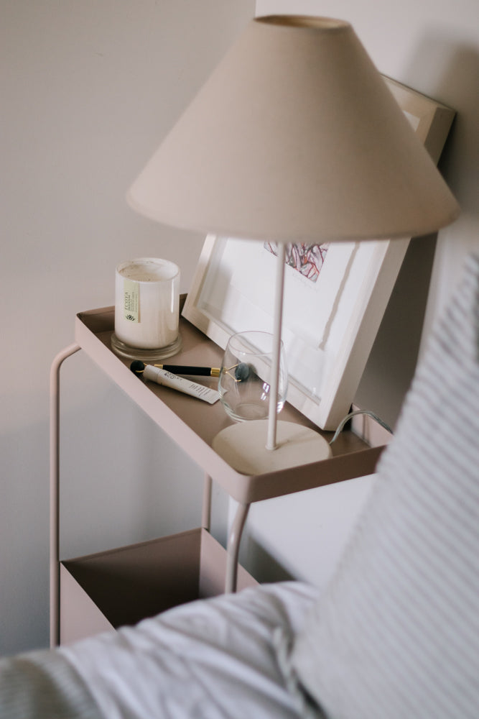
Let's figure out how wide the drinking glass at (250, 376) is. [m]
0.076 m
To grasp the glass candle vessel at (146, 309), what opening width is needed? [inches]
3.0 in
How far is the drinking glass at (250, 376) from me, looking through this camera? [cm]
131.6 cm
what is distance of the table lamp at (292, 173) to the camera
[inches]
40.4 in
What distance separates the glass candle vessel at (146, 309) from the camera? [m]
1.373 m
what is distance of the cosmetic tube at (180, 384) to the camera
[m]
1.349 m
